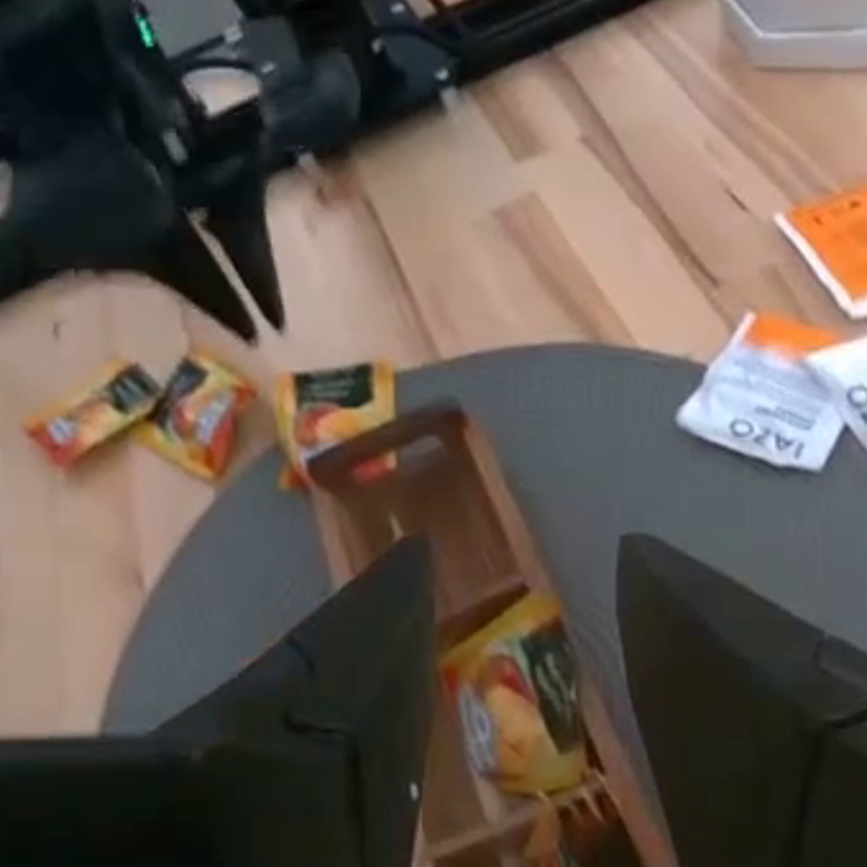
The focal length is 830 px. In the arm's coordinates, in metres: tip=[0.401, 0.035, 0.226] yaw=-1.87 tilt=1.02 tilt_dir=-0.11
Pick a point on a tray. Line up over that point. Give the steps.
Tray: at (443, 497)
Where the gripper would land: (674, 858)
Gap right in the picture ≈ -0.081 m
Gap up in the picture ≈ 0.152 m
Picture right, in the arm's axes = (cos(yaw), sin(yaw)) = (cos(-1.87), sin(-1.87)) = (-0.295, -0.956)
Picture up, in the arm's axes = (-sin(yaw), cos(yaw)) = (0.956, -0.295)
Move = gap right · picture right + gap up · picture up = -0.081 · (-0.295, -0.956) + 0.152 · (0.956, -0.295) = (0.169, 0.033) m
Target = tip + move = (0.401, 0.035) + (0.169, 0.033) = (0.570, 0.068) m
Distance to move = √(0.169² + 0.033²) = 0.172 m
Lined up to begin with (within 0.02 m)? 0.172 ≥ 0.02, so no
